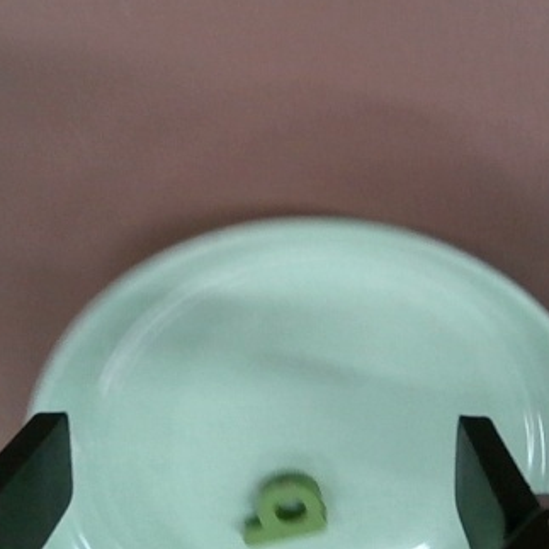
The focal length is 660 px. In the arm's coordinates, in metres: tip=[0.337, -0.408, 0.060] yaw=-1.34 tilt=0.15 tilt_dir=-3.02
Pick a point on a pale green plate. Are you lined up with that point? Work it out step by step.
Pale green plate: pixel (323, 349)
Going straight down, the gripper lands at: (277, 339)
Offset right in the picture ≈ 0.017 m
Offset up in the picture ≈ -0.004 m
Picture right, in the arm's axes = (cos(yaw), sin(yaw)) = (cos(-1.34), sin(-1.34)) = (0.229, -0.973)
Picture up, in the arm's axes = (-sin(yaw), cos(yaw)) = (0.973, 0.229)
Move = offset right × picture right + offset up × picture up = 0.017 × (0.229, -0.973) + (-0.004) × (0.973, 0.229) = (0.000, -0.017) m
New position = tip + move = (0.337, -0.408) + (0.000, -0.017) = (0.337, -0.425) m
Length of the move = √(0.000² + (-0.017)²) = 0.017 m
Lined up (within 0.02 m)? 0.017 < 0.02, so yes
